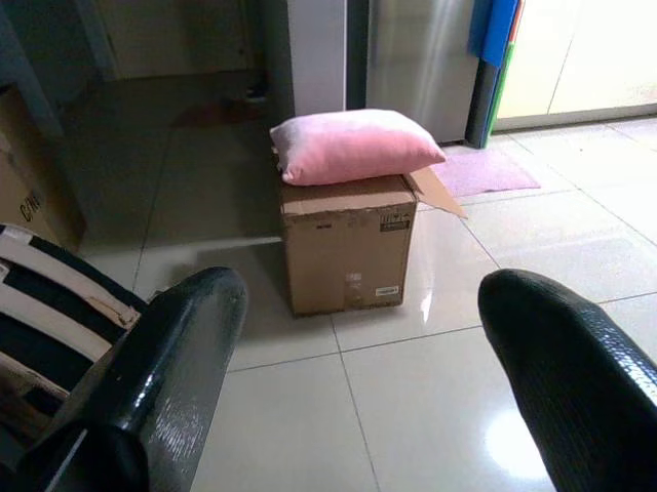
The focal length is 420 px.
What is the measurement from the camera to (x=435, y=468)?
829 millimetres

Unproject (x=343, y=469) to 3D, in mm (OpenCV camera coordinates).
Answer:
(25, 448, 831)

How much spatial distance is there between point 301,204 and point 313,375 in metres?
0.405

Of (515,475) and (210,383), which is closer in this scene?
(210,383)

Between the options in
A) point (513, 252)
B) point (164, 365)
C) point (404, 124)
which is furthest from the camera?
point (513, 252)

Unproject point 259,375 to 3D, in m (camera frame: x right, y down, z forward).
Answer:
(-0.170, 0.307, 0.990)

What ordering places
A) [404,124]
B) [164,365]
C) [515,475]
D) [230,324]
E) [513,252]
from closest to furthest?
[164,365] → [230,324] → [515,475] → [404,124] → [513,252]

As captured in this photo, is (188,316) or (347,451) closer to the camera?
(188,316)

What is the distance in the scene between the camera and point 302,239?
3.188ft

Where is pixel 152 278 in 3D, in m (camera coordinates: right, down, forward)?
(-0.535, 0.095, 1.247)

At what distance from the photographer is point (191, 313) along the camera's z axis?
75 millimetres

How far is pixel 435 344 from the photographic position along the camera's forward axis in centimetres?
104.9

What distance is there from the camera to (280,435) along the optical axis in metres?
0.885

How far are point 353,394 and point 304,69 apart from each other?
81.8 centimetres

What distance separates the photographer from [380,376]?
983mm

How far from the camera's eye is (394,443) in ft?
2.849

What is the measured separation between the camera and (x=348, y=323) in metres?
1.110

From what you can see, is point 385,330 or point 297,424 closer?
point 297,424

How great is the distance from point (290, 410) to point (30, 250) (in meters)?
0.612

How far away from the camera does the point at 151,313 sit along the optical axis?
2.98 inches

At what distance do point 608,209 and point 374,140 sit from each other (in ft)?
3.468

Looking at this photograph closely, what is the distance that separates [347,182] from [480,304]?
92.0cm

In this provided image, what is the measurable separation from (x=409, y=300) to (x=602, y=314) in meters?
1.116
